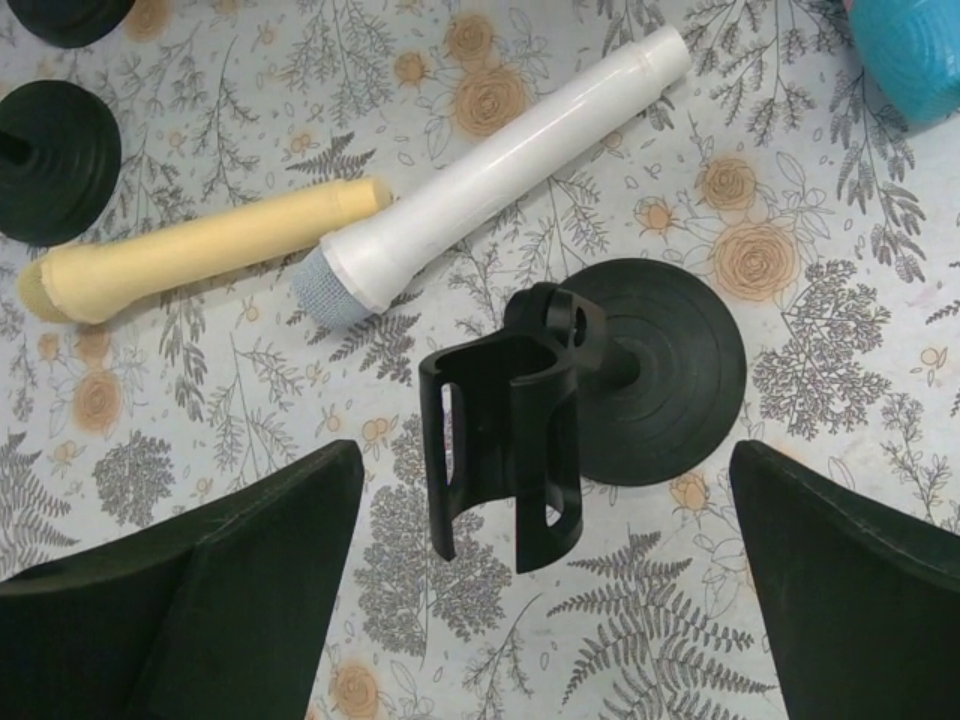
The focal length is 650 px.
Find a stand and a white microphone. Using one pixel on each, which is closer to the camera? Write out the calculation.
Stand: at (45, 141), depth ≈ 41.6 cm
White microphone: at (363, 263), depth ≈ 32.4 cm
Comparison: 32.4 < 41.6
Closer: white microphone
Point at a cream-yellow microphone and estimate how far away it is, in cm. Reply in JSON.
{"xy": [81, 281], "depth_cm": 37.1}
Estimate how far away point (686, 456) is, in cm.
30.4
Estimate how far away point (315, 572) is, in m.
0.119
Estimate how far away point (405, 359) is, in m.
0.359
